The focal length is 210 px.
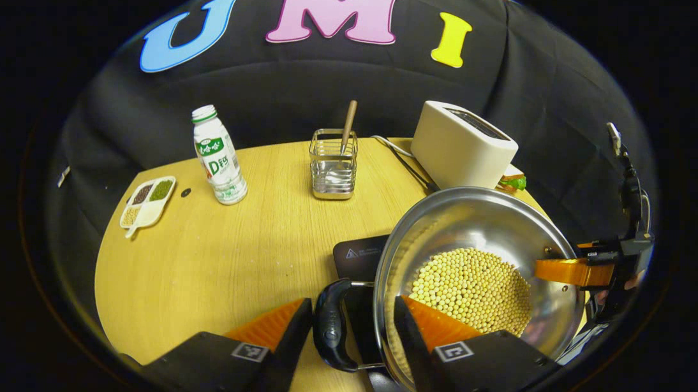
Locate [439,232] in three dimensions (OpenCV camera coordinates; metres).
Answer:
(0.103, 0.046, 0.211)

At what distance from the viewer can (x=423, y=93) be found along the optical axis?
0.571 meters

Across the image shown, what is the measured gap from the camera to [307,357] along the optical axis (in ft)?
0.501

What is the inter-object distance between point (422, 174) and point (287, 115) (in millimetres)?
417

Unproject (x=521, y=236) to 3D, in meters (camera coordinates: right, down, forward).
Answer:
(0.231, 0.056, 0.196)

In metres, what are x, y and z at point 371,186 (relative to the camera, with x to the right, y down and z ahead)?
(0.041, -0.021, 0.382)

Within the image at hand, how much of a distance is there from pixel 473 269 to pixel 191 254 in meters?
0.407

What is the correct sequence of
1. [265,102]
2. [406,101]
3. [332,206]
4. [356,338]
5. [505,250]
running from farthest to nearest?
[406,101], [265,102], [332,206], [505,250], [356,338]

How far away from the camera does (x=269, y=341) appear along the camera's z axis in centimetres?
7.1

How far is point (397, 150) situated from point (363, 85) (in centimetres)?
25.1

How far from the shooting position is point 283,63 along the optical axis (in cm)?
41.2

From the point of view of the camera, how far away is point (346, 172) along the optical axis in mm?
317

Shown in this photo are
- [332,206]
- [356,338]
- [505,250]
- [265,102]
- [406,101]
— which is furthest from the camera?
[406,101]

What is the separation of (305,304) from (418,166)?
16.08 inches

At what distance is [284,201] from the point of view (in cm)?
34.3

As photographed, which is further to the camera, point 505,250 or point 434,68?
point 434,68

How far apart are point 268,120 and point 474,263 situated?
615 mm

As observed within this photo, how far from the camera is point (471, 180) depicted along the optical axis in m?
0.309

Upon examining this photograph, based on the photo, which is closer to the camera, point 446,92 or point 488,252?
point 488,252

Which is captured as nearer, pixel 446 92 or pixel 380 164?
pixel 380 164

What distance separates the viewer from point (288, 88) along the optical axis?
1.559 feet

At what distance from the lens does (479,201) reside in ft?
0.658
